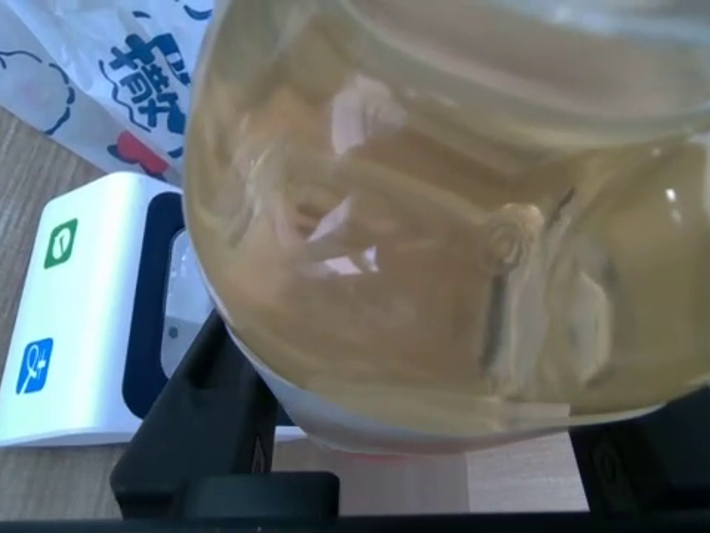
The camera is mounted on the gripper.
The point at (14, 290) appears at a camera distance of 0.178m.
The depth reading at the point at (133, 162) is 0.226m.
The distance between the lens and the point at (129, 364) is 0.147m.
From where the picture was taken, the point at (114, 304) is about 0.151m away.
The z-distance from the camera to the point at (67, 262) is 0.167m.
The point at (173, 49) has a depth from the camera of 0.188m.
